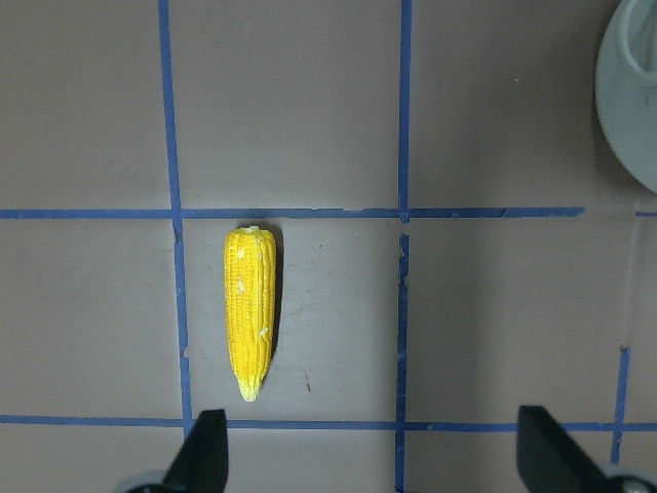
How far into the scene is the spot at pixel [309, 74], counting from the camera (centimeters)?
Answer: 48.1
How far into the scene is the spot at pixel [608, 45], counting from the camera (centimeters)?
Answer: 43.9
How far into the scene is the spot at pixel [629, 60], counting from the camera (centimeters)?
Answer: 38.2
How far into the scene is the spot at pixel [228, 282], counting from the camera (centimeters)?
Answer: 47.8
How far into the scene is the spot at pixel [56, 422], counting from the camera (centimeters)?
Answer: 55.4
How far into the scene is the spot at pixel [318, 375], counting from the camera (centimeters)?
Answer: 53.4
